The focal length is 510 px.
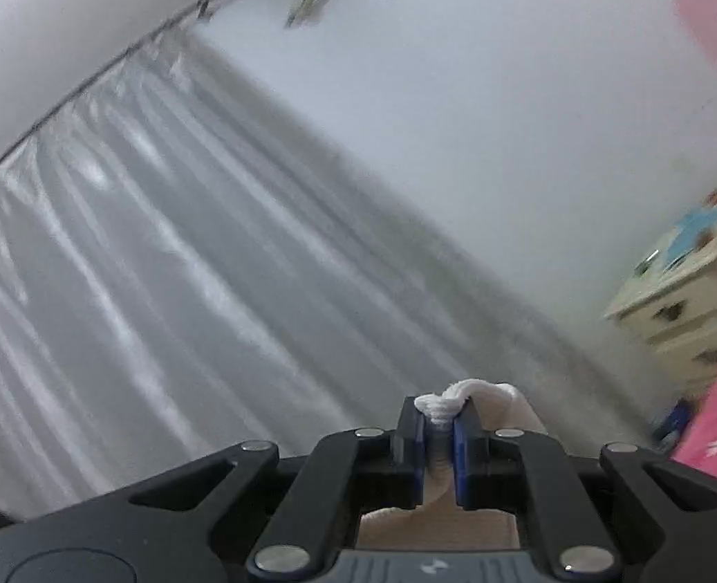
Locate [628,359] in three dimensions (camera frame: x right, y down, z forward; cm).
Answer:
(85.7, 22.2, 148.7)

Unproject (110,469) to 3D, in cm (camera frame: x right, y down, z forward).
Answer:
(-72.9, 50.3, 130.7)

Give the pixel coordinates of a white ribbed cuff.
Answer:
[459, 396]

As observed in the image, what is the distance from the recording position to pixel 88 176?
63.82 inches

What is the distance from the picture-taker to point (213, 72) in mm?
1794

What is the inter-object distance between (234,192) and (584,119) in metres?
1.130

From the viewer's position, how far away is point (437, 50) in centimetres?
163.6

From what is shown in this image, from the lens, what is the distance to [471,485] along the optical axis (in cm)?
8.8

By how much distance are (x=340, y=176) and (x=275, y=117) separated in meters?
0.342

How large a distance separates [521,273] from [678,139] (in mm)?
653

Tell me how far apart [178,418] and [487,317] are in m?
0.967

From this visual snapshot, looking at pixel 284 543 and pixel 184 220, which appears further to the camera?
pixel 184 220

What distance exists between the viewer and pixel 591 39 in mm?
1208

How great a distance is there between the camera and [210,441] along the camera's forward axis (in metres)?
1.356

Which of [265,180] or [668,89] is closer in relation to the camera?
[668,89]

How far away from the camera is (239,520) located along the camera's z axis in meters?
0.071

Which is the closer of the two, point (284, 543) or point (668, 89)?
point (284, 543)

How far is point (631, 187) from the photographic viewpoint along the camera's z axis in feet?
4.709

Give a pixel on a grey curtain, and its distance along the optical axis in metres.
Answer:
(149,274), 1.508 metres
